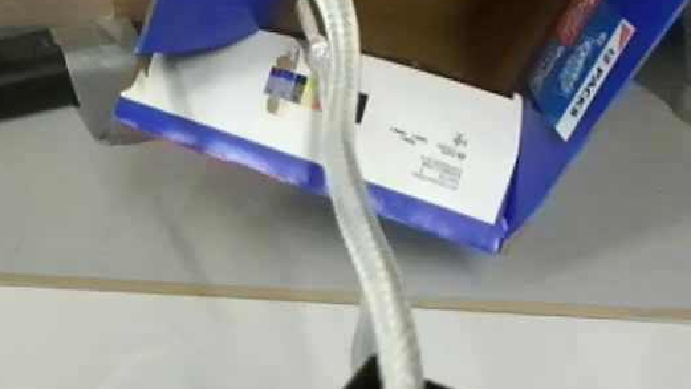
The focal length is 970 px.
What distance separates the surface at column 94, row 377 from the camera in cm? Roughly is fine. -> The depth at the surface at column 94, row 377 is 36 centimetres.
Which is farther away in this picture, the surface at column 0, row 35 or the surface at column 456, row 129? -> From the camera's viewpoint, the farther of the surface at column 0, row 35 and the surface at column 456, row 129 is the surface at column 0, row 35.
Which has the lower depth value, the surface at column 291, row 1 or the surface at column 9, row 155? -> Of the surface at column 291, row 1 and the surface at column 9, row 155, the lower depth value goes to the surface at column 291, row 1.
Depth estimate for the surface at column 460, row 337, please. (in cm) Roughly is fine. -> Relative to the camera, the surface at column 460, row 337 sits at a depth of 39 centimetres.
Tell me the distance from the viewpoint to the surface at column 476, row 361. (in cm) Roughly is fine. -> The surface at column 476, row 361 lies at roughly 37 centimetres from the camera.
